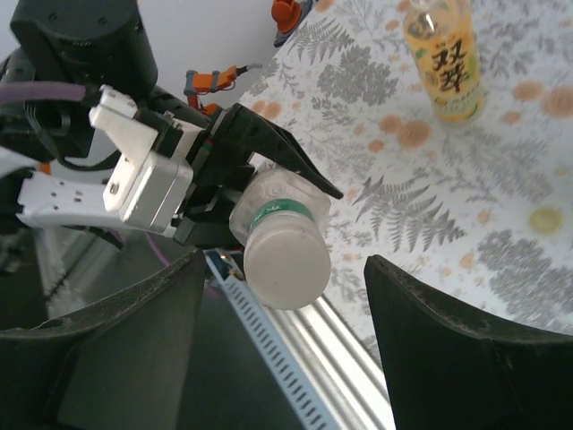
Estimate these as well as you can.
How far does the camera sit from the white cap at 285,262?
approx. 15.6 centimeters
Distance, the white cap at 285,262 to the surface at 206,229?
approx. 11.0 centimeters
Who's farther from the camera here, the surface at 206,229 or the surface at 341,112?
the surface at 341,112
